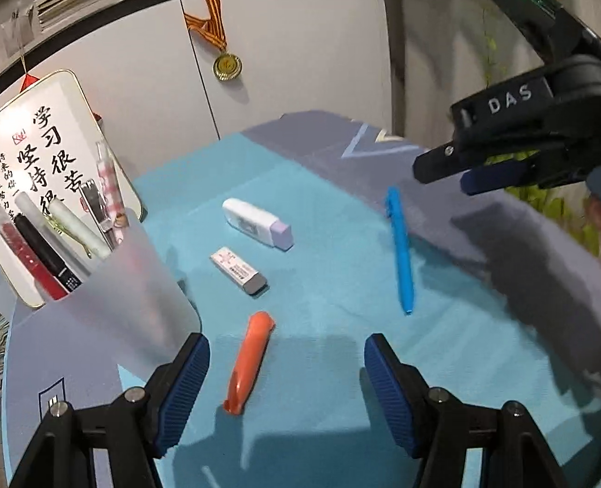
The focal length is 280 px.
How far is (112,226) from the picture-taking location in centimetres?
12.8

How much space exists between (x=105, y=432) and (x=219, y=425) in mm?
98

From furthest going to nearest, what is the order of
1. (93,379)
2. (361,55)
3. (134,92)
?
(361,55) > (134,92) > (93,379)

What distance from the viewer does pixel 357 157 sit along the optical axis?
1.078 feet

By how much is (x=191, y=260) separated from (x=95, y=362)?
0.123m

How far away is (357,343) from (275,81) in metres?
0.626

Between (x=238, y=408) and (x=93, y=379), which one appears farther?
(x=93, y=379)

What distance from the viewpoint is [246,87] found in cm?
56.8

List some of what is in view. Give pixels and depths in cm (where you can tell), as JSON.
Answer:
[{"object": "orange marker", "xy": [248, 361], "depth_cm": 15.0}, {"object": "small grey-ended eraser", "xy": [239, 271], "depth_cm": 20.2}, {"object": "blue pen", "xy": [399, 250], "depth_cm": 20.3}, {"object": "medal", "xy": [227, 64], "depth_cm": 50.1}, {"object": "framed calligraphy sign", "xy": [35, 176]}, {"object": "frosted pen cup", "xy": [137, 287], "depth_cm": 12.1}]

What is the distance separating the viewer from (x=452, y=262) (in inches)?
7.65

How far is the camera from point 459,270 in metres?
0.187

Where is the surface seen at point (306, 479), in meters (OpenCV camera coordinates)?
(0.004, 0.115, 0.104)

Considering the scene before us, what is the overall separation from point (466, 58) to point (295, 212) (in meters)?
0.687

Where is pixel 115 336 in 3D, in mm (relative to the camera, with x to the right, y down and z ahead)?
(-94, 46, 116)

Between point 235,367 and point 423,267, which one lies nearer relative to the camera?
point 235,367

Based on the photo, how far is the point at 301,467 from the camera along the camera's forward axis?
109mm

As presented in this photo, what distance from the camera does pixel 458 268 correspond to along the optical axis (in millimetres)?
189

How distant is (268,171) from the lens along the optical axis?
326 millimetres
